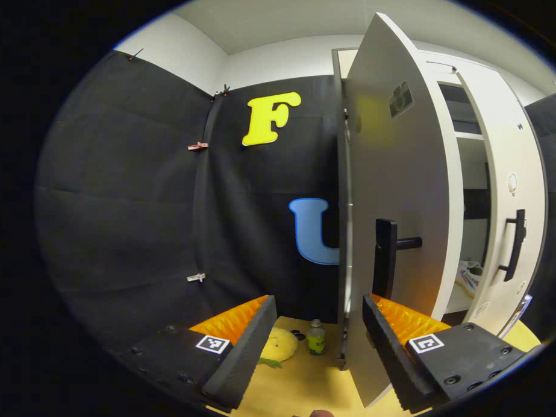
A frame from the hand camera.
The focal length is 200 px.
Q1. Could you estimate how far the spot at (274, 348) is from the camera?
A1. roughly 48.4 centimetres

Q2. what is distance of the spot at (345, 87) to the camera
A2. roughly 35.0 centimetres

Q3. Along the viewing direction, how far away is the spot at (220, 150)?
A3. roughly 91.1 centimetres

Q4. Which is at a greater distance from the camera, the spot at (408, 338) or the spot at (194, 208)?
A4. the spot at (194, 208)

